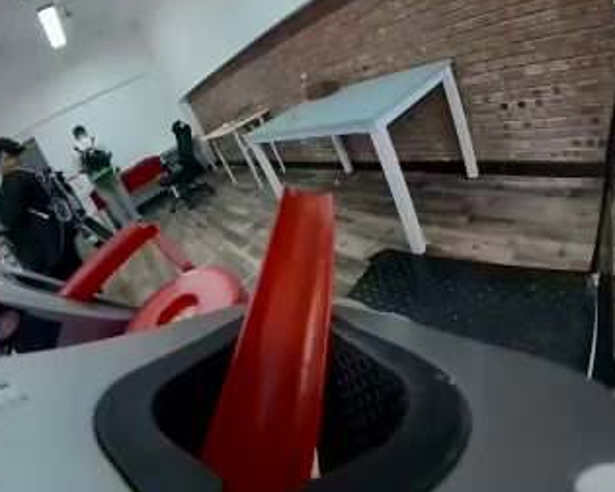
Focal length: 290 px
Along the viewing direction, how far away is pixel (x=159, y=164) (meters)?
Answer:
In this image, the depth of pixel (x=159, y=164) is roughly 3.93 m.
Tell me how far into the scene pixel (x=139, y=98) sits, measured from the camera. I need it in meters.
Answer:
The depth at pixel (x=139, y=98) is 3.93 m.
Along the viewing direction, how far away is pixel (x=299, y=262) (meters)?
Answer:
Pixel (x=299, y=262) is at a depth of 0.09 m.
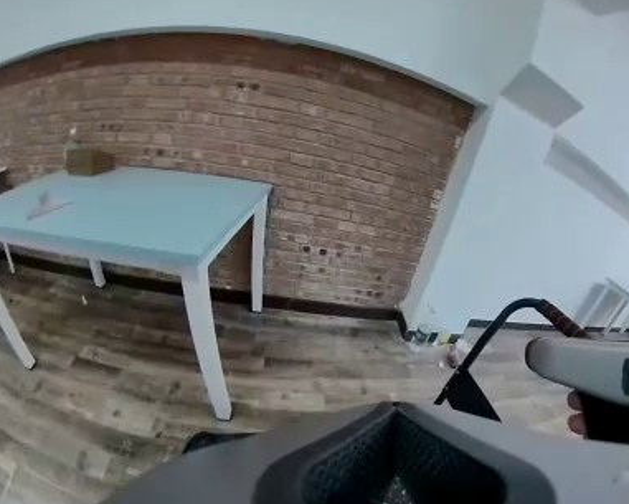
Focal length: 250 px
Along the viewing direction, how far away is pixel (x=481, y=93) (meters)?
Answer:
In this image, the depth of pixel (x=481, y=93) is roughly 0.88 m.
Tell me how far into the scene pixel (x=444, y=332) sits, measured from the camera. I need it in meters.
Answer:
The depth at pixel (x=444, y=332) is 1.37 m.
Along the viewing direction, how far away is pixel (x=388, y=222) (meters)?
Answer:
Pixel (x=388, y=222) is at a depth of 1.31 m.
